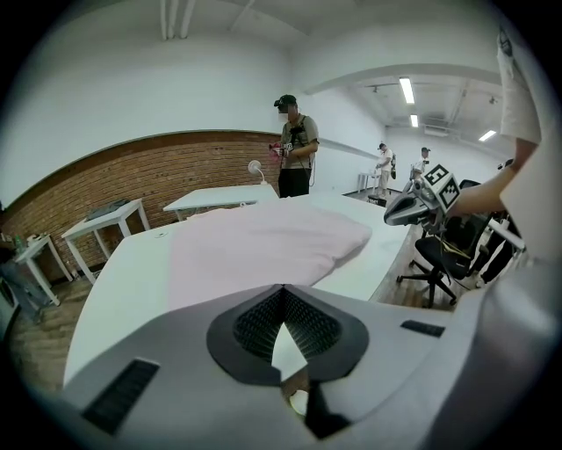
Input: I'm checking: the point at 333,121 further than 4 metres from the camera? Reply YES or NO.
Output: NO
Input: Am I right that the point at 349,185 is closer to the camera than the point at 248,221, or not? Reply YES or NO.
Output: NO
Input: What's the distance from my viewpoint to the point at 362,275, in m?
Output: approx. 0.24 metres
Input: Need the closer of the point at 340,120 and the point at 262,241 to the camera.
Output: the point at 262,241
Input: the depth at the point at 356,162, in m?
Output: approx. 3.62 metres
